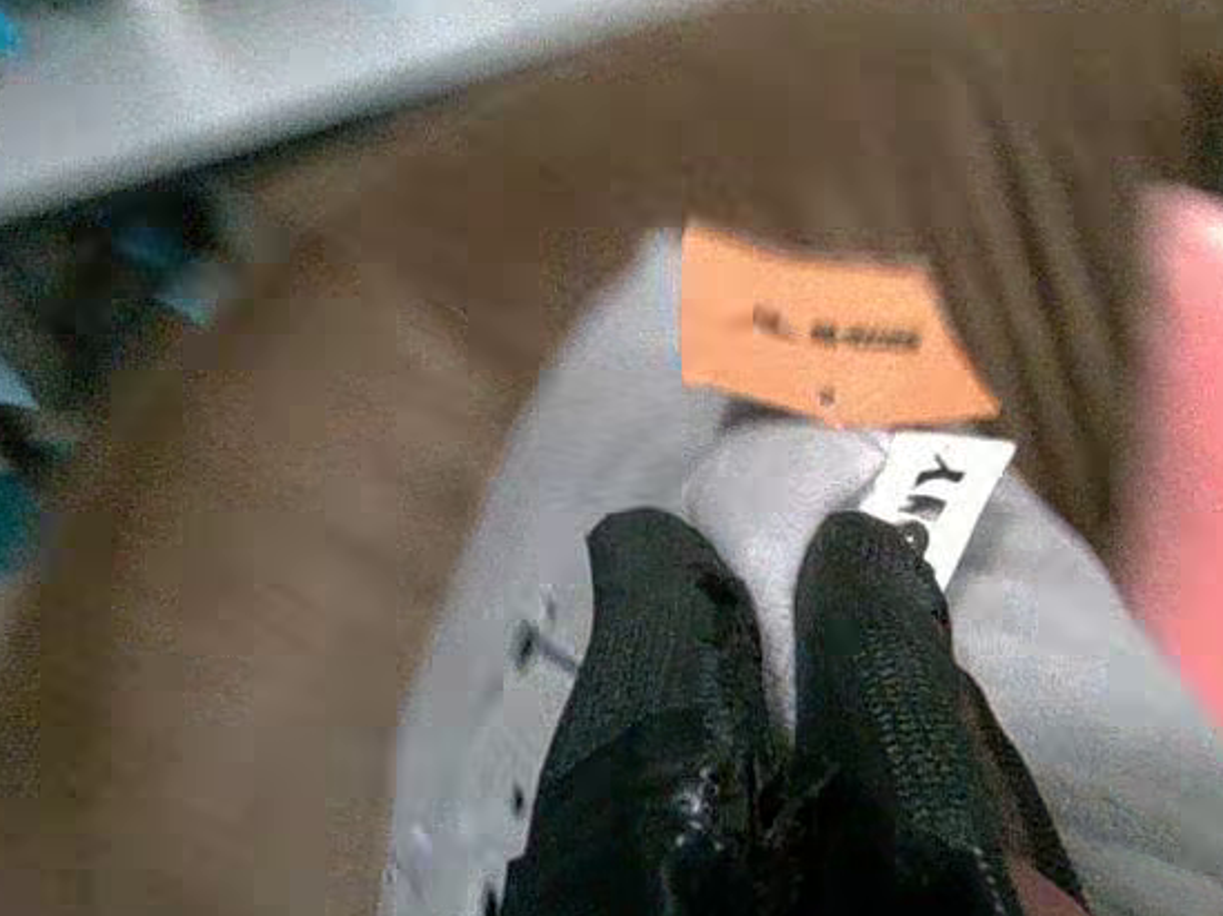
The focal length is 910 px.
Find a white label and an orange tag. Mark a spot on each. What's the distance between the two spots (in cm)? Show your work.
White label: pixel (936, 482), depth ≈ 11.1 cm
Orange tag: pixel (832, 342), depth ≈ 13.6 cm
Difference across the image ≈ 2.2 cm
Depth difference = 13.6 - 11.1 = 2.5 cm
Total distance = √(difference across the image² + depth difference²) = √(2.2² + 2.5²) = 3.3 cm
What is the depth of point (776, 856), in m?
0.063
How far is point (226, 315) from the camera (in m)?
0.389
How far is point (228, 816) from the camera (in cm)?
32.2
